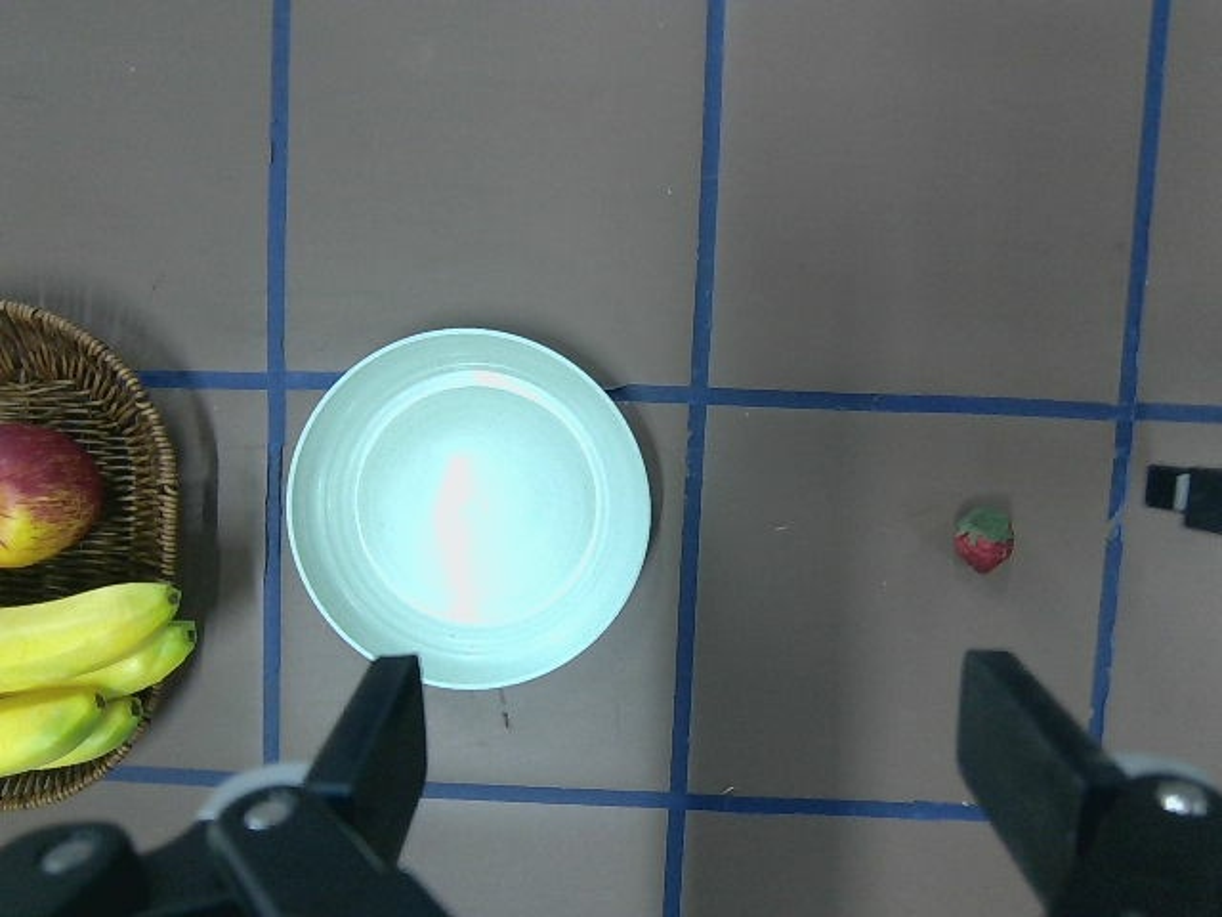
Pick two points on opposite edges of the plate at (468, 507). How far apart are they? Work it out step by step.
True size ≈ 19.8 cm
Edges: (301, 435), (634, 579)
Size in the image = sqrt((634 - 301)^2 + (579 - 435)^2) = 363 px
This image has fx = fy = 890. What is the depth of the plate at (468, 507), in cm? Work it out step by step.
Distance = focal length * true size / size in the image = 890 * 19.8 / 363 = 48.5 cm
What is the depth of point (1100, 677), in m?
0.514
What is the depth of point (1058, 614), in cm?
51.1
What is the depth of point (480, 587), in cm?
50.9
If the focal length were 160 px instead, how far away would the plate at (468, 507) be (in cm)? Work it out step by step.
Distance = focal length * true size / size in the image = 160 * 19.8 / 363 = 8.7 cm
